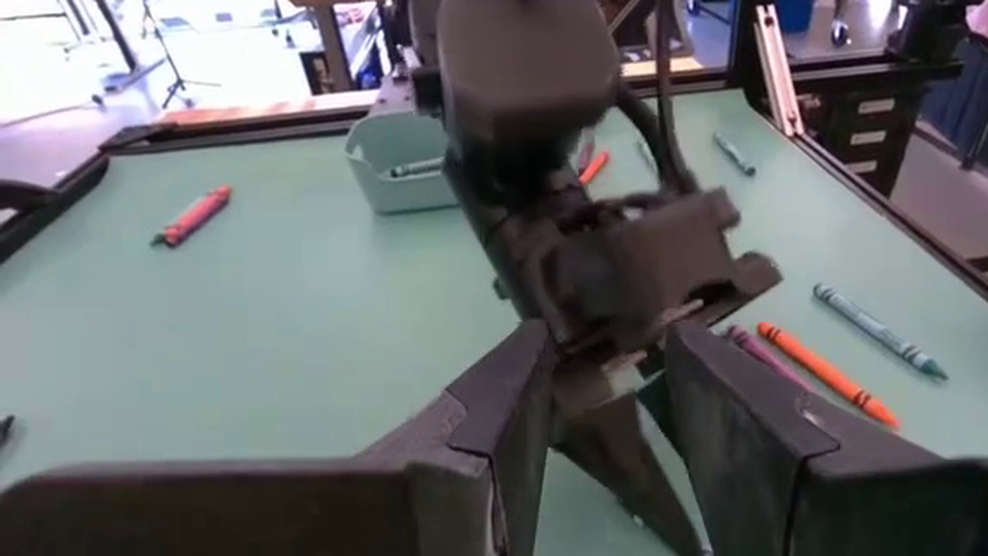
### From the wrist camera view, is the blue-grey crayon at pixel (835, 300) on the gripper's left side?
Nope.

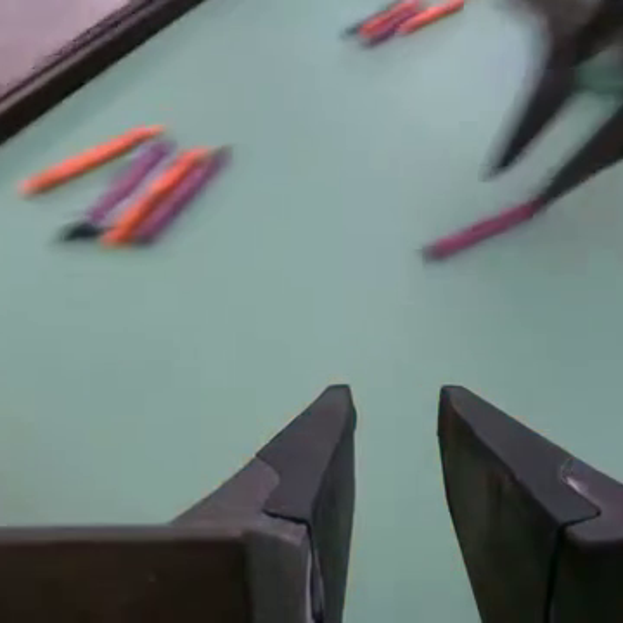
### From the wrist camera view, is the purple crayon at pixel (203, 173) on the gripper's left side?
Yep.

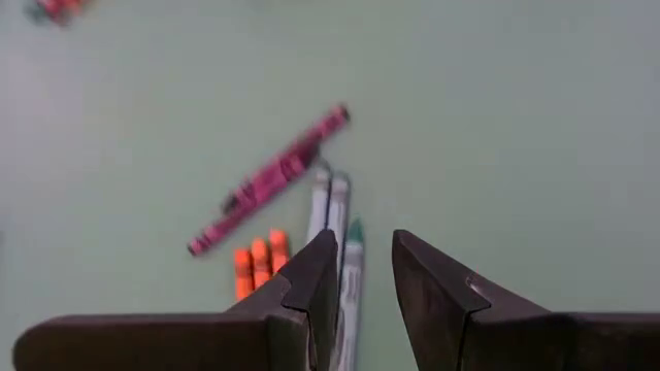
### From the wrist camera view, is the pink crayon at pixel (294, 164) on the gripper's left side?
Yep.

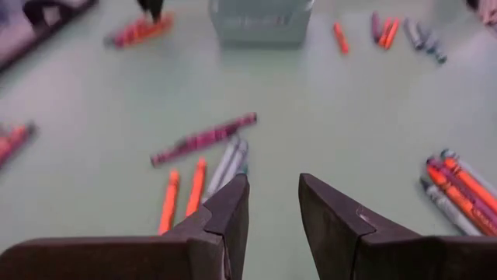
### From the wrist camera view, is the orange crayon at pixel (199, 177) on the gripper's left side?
Yep.

